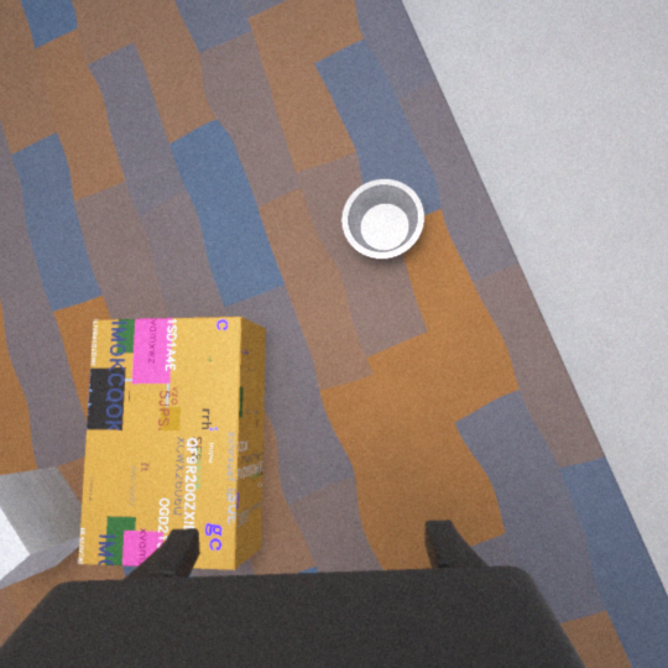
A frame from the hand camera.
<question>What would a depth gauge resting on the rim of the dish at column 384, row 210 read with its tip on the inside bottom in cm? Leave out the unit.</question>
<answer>1.9</answer>
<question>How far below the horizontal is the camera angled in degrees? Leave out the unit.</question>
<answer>78</answer>
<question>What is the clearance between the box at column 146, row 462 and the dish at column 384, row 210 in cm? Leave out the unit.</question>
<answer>8.9</answer>
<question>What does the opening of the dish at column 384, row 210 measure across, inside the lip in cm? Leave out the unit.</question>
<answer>5.1</answer>
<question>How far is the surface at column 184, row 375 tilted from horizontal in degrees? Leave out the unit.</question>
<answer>0</answer>
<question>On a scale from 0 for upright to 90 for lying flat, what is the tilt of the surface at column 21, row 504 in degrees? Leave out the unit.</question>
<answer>0</answer>
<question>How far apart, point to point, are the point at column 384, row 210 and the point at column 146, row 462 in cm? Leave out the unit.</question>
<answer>24.5</answer>
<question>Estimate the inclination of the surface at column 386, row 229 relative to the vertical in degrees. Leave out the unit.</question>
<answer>90</answer>
